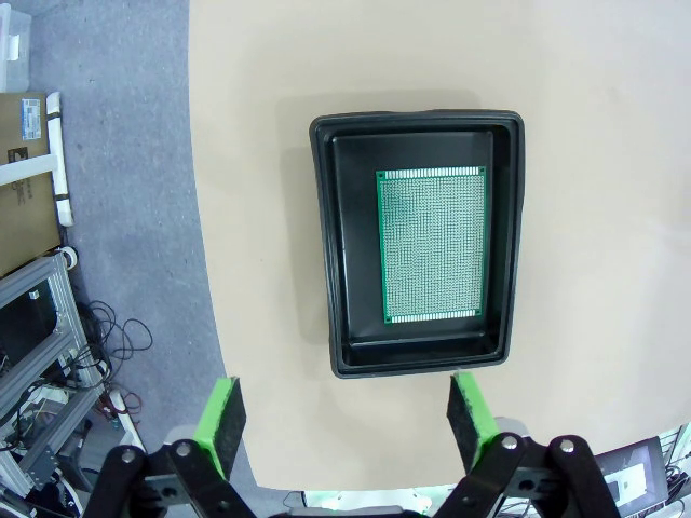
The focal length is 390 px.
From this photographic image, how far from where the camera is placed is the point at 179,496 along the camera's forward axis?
3.62 inches

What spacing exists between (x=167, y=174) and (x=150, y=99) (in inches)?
9.88

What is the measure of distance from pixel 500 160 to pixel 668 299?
25.7cm

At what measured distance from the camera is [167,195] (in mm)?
1143

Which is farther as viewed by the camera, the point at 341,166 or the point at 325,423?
the point at 325,423

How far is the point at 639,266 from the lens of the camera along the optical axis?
286mm

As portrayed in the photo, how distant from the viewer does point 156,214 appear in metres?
1.165

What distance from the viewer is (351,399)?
1.098ft

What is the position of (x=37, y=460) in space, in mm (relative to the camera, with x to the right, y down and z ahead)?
(-1013, 647, 853)

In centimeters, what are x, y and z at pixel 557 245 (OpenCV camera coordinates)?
(17.2, -1.5, 28.1)

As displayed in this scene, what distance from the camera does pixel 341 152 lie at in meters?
0.258

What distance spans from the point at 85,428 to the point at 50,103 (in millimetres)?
1556

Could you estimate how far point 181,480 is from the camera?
0.085 m

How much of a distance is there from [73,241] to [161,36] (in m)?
0.802

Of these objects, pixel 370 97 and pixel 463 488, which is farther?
pixel 370 97

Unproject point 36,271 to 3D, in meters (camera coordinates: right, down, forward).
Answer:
(-1.036, 0.026, 1.002)

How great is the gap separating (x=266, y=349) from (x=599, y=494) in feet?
0.923

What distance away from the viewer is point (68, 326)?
3.734ft

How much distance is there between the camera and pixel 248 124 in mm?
253

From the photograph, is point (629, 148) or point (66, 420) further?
point (66, 420)

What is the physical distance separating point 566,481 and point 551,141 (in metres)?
0.250

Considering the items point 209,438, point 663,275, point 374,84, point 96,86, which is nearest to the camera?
point 209,438

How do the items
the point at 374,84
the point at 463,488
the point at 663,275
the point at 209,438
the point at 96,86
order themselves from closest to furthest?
the point at 463,488 < the point at 209,438 < the point at 374,84 < the point at 663,275 < the point at 96,86
